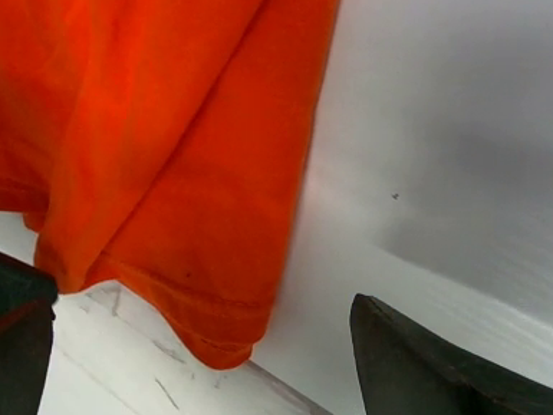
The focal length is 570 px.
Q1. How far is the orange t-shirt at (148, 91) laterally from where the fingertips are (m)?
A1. left by 0.016 m

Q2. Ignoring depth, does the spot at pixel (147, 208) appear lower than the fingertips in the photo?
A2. no

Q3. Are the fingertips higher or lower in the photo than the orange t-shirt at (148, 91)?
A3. lower

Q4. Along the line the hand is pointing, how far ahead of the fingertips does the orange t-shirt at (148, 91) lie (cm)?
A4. approx. 5.8 cm

